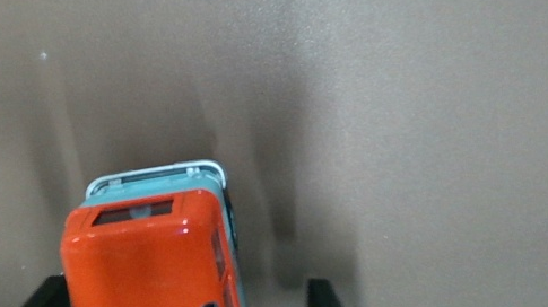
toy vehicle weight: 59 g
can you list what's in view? there's an orange and light blue toy vehicle, a plain greyish surface, and dark gripper tips at the bottom edge.
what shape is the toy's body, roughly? it's boxy with rounded corners.
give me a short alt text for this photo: toy vehicle near a robot gripper
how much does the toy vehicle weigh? the toy vehicle weighs 59 g.
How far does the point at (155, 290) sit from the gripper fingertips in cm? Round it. 5 centimetres.
